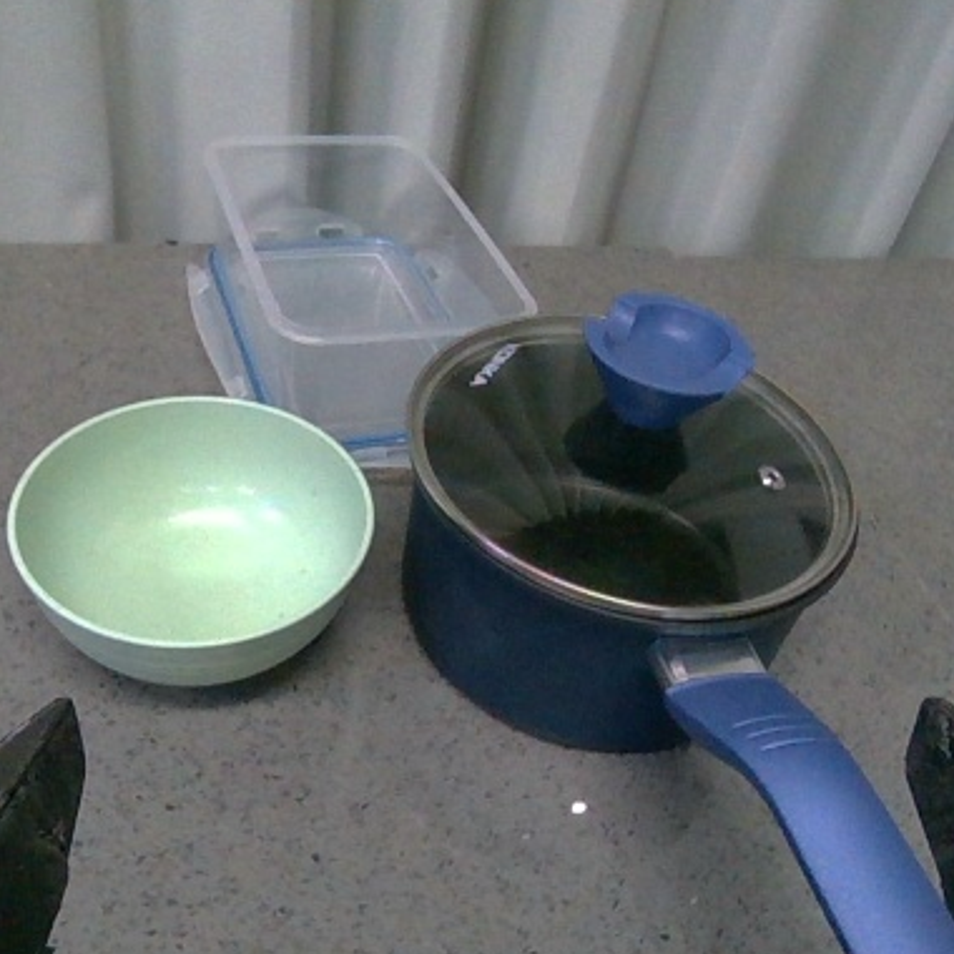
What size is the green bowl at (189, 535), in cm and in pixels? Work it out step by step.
Real span ≈ 12.9 cm
Edge pixels: (8, 541), (367, 541)
Span in the image = 367 − 8 = 359 px
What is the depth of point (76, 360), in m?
0.53
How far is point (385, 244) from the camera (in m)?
0.65
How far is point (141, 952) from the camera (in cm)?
30.3
